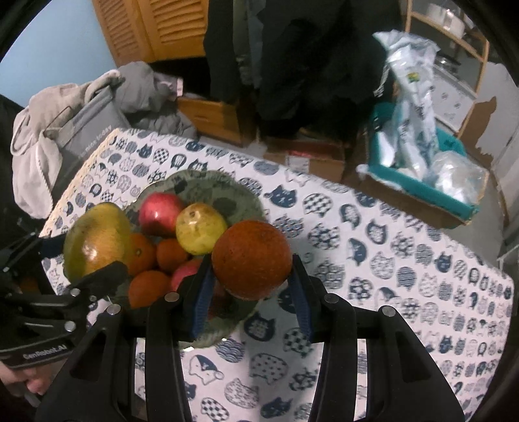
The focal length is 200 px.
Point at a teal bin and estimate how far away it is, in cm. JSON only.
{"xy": [382, 112], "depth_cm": 39.9}
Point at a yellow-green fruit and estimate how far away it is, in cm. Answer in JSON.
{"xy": [200, 224], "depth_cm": 21.4}
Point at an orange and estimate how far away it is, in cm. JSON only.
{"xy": [172, 255], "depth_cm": 23.7}
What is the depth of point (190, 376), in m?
0.181
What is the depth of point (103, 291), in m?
0.098
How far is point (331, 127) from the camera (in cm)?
57.7
